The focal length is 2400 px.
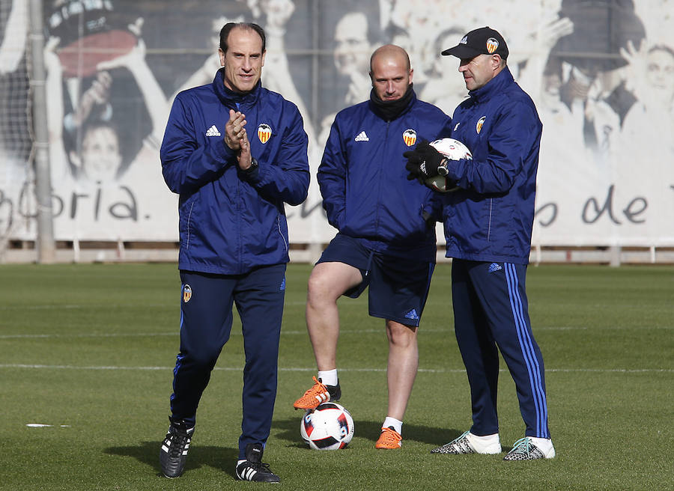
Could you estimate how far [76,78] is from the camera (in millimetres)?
59437

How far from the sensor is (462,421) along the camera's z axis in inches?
587

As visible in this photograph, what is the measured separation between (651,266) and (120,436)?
150 ft

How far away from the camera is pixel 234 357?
2200cm

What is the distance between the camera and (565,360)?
2141 cm

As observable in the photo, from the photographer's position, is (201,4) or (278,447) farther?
(201,4)

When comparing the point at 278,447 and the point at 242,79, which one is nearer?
the point at 242,79

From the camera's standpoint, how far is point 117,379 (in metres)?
18.8

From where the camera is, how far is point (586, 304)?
109 feet

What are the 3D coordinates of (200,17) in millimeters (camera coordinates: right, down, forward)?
(-3378, -5637, 59219)

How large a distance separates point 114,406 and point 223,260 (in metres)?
5.28

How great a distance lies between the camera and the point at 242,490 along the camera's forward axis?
414 inches

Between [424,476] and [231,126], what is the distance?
2.00 meters

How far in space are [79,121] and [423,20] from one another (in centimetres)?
889

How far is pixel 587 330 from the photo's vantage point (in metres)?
26.1

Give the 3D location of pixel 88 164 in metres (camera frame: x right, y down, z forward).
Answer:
(-6.15, -2.01, 59.34)

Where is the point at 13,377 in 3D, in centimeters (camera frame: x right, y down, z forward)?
(-255, 104, 1886)

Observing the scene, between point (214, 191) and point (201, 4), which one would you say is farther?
point (201, 4)

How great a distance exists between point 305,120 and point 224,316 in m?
47.3

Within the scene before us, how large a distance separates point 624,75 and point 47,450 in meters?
48.9

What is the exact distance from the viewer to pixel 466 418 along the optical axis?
49.6 feet

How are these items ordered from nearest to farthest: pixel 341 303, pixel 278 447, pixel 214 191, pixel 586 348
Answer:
pixel 214 191
pixel 278 447
pixel 586 348
pixel 341 303

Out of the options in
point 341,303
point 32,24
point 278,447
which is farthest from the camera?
point 32,24
